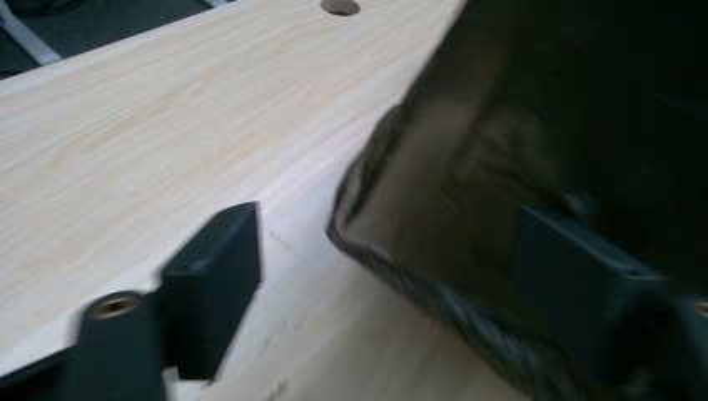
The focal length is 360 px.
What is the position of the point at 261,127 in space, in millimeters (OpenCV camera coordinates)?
(-77, -60, 299)

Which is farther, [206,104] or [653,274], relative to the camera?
[206,104]

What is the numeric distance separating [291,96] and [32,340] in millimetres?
245

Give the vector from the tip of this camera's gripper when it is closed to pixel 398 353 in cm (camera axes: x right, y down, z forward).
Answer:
(1.5, 7.8, 8.8)

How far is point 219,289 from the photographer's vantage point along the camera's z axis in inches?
2.89

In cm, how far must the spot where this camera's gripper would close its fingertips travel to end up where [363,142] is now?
19.7

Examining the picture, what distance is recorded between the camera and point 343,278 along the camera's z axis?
22.6cm

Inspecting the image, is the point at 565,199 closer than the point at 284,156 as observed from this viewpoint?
Yes

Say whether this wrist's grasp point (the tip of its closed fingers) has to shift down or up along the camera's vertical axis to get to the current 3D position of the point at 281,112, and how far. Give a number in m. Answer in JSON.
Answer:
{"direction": "up", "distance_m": 0.084}

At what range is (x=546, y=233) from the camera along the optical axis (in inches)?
3.30

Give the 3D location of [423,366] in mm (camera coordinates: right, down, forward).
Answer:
(38, 91, 199)

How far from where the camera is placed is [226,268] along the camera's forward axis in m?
0.08

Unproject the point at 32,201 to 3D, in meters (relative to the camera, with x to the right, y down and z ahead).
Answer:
(-0.209, 0.000, 0.234)

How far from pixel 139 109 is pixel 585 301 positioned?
0.33m

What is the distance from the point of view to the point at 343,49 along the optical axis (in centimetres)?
38.7

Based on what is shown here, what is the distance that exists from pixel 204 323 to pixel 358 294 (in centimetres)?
15.9

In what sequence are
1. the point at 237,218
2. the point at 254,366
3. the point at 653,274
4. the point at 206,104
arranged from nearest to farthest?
the point at 653,274 < the point at 237,218 < the point at 254,366 < the point at 206,104

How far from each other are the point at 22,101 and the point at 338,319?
30.5cm

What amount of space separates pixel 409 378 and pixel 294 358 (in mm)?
63

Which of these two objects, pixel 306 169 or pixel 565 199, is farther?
pixel 306 169

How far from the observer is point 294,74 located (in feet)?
1.15

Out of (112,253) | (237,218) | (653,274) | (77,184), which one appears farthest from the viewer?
(77,184)

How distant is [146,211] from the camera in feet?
0.78

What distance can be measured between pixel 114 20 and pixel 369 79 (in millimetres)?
1708

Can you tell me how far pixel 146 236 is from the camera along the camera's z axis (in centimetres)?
22.8

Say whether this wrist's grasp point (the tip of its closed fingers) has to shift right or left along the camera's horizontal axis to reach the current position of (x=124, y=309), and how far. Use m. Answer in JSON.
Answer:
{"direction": "left", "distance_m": 0.050}

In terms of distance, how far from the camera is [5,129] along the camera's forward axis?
0.878 ft
